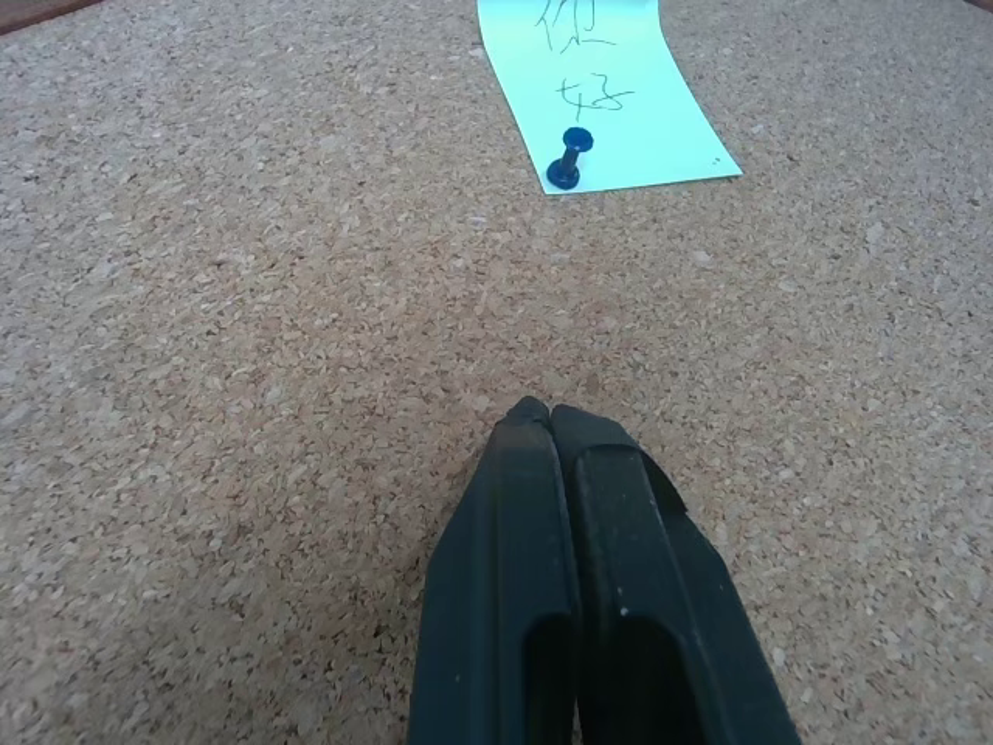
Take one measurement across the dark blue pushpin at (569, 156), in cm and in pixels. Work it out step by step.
True size ≈ 1.4 cm
Endpoints: (558, 186), (581, 127)
Apparent size = sqrt((581 - 558)^2 + (186 - 127)^2) = 63 px
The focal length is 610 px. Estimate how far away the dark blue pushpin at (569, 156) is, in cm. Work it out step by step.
Depth = focal length * true size / apparent size = 610 * 1.4 / 63 = 13.6 cm
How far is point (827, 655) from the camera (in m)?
0.094
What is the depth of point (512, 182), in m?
0.140
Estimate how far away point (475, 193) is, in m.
0.137
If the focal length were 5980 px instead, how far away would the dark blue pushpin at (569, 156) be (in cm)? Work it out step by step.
Depth = focal length * true size / apparent size = 5980 * 1.4 / 63 = 132.9 cm
